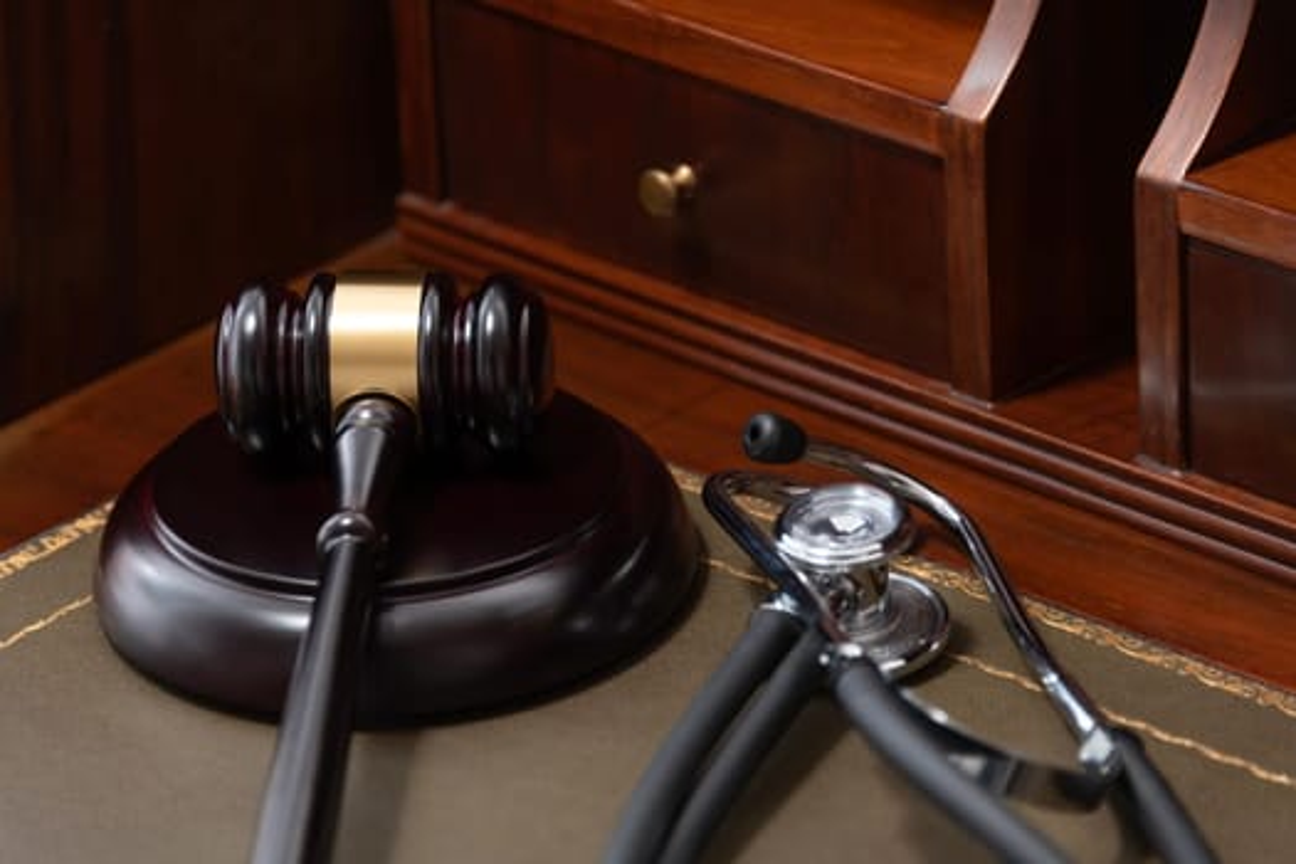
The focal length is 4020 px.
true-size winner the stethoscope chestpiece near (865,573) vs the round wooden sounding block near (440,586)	the round wooden sounding block
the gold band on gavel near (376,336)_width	0.9 inches
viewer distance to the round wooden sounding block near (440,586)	40.4 inches
